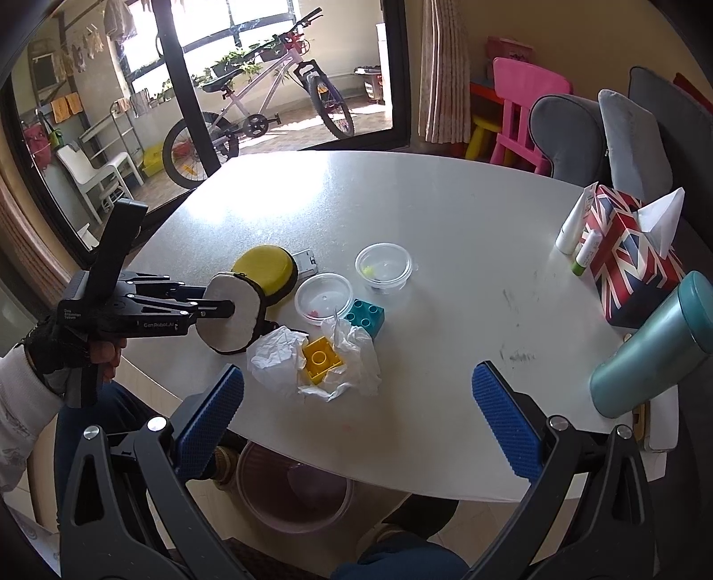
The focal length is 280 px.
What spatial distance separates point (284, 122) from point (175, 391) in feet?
8.360

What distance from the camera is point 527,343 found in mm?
235

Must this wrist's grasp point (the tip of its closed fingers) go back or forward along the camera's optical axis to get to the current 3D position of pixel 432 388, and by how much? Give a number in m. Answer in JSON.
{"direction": "forward", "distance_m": 0.095}

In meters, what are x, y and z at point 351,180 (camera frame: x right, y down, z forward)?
(-0.009, -0.189, 0.450)

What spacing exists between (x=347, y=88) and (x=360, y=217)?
2631 mm

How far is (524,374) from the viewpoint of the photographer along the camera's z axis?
0.217 metres

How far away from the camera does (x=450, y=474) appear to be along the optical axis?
17.5 centimetres

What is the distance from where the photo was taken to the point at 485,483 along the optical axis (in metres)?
0.164

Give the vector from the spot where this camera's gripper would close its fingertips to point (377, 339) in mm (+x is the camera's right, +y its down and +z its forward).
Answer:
(19, 12, 132)

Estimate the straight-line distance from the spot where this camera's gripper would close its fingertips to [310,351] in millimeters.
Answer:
120

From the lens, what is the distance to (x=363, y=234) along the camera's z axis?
356 mm

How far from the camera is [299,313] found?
0.286m

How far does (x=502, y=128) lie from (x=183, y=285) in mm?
1348

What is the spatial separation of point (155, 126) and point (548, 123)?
3.184m

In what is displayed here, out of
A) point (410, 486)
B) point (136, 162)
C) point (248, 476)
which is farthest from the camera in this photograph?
point (136, 162)

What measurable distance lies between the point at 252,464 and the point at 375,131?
1595 mm

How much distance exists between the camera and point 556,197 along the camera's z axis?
1.244 feet

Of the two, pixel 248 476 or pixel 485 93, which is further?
pixel 485 93

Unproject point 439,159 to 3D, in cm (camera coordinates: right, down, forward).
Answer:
(16.1, -25.3, 47.6)

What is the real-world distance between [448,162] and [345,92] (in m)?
2.486

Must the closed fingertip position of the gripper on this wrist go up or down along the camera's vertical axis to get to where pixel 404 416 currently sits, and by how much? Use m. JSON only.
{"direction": "down", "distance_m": 0.072}

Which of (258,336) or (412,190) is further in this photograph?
(412,190)

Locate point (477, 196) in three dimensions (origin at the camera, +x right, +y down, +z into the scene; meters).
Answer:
(0.192, -0.147, 0.389)

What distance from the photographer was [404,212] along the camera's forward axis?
0.377 m

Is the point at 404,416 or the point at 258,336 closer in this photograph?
the point at 404,416

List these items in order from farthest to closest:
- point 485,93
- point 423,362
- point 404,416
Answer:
1. point 485,93
2. point 423,362
3. point 404,416

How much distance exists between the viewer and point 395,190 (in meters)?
0.415
